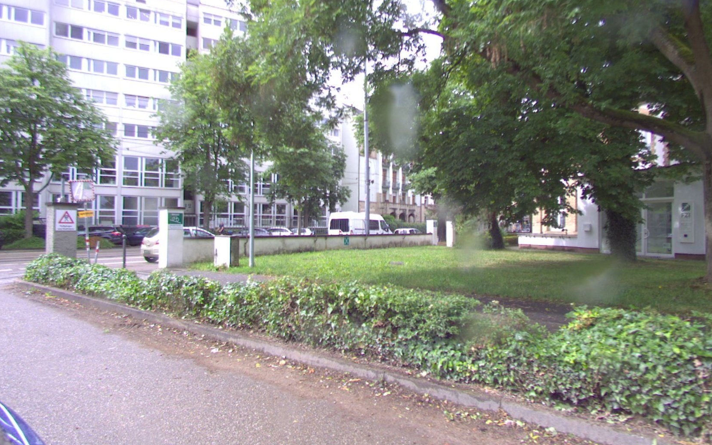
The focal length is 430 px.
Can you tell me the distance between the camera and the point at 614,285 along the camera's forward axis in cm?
763

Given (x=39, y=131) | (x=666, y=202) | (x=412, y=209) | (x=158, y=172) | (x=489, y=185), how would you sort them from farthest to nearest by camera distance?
(x=412, y=209), (x=158, y=172), (x=39, y=131), (x=666, y=202), (x=489, y=185)

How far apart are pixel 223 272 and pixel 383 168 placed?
6040 cm

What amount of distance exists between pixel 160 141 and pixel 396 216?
4273 centimetres

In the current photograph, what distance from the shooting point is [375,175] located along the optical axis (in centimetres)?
6962

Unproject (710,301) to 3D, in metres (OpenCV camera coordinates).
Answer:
(5.07, 1.10, 6.15)

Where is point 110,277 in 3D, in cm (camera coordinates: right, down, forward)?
(-447, 98, 789)

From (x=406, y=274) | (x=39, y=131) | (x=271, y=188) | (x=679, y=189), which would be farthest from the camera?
(x=271, y=188)

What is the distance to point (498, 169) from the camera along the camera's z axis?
11.4 metres

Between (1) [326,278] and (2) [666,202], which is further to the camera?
(2) [666,202]

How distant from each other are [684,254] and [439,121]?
492 inches

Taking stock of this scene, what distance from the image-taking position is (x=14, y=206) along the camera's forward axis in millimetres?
35816

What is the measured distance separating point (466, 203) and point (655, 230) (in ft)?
43.0

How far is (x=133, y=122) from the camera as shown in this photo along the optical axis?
41.2 meters

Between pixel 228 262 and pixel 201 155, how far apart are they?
106 ft

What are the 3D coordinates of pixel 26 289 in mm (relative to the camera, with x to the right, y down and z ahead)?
(-6686, 1329, 8811)

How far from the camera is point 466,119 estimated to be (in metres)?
12.3

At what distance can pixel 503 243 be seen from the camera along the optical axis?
22.6m

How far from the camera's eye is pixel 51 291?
8.16 m

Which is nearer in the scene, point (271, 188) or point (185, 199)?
point (271, 188)

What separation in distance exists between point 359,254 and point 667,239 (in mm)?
14345

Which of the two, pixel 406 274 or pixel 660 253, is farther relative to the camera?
pixel 660 253

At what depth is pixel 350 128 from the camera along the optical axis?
6636 centimetres
